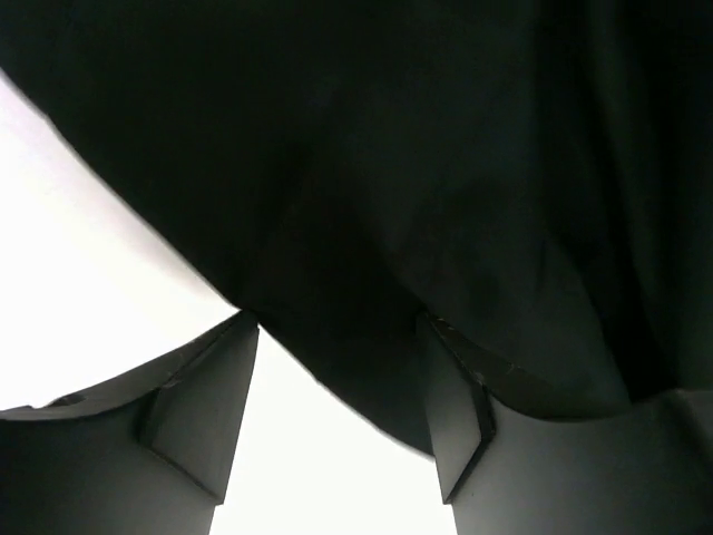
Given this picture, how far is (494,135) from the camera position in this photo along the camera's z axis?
0.493 ft

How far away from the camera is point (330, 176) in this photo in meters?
0.142

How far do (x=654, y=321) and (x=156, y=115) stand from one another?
20.0 centimetres

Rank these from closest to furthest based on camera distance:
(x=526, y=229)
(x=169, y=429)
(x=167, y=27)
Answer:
(x=169, y=429), (x=167, y=27), (x=526, y=229)

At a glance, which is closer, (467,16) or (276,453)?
(467,16)

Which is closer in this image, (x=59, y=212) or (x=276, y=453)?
(x=59, y=212)

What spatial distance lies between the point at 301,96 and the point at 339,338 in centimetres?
8.4

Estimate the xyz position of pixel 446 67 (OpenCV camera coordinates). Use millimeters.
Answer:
(30, -66, 140)

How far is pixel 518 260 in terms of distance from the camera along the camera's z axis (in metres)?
0.163

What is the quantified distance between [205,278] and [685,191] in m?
0.176

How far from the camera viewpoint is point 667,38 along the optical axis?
140 mm

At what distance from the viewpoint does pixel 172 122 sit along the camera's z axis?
13.6cm

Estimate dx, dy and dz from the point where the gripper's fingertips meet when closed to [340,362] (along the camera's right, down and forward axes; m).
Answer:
(0.000, 0.019, 0.015)

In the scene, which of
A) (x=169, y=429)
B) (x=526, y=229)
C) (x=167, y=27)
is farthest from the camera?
(x=526, y=229)

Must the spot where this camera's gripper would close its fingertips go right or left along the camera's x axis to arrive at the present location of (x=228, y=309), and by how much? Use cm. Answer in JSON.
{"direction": "left", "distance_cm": 4.3}

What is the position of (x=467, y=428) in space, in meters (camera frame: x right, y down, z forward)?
(0.021, 0.030, 0.081)

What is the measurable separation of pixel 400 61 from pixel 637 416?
127 mm

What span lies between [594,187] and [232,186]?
132mm

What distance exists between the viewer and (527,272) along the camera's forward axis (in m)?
0.165

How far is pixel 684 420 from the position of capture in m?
0.033

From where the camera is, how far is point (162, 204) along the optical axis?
14.4 centimetres

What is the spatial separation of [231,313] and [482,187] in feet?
0.346

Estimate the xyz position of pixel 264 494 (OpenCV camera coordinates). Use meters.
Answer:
(-0.042, 0.105, 0.201)

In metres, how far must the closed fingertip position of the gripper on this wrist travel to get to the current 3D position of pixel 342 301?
0.008

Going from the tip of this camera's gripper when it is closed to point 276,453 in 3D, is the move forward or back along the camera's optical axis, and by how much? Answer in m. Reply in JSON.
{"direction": "forward", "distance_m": 0.045}

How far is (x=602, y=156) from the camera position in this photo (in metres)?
0.157
